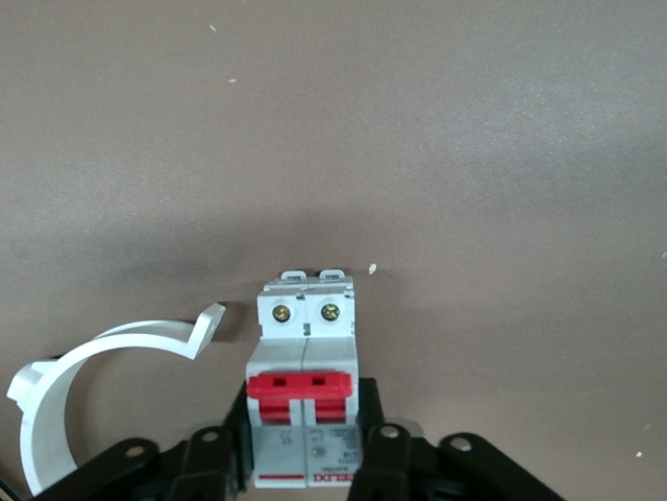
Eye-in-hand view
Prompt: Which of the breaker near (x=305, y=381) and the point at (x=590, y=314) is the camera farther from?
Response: The point at (x=590, y=314) is further away.

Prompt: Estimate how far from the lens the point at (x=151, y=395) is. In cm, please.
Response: 20.3 cm, roughly.

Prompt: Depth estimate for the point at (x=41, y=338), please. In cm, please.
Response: Roughly 20.1 cm.

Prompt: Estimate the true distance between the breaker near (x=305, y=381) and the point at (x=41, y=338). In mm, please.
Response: Straight line: 159 mm.

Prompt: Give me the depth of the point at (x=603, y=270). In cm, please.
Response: Estimated at 18.3 cm.

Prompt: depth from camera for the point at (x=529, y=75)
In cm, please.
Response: Maybe 17.2 cm.

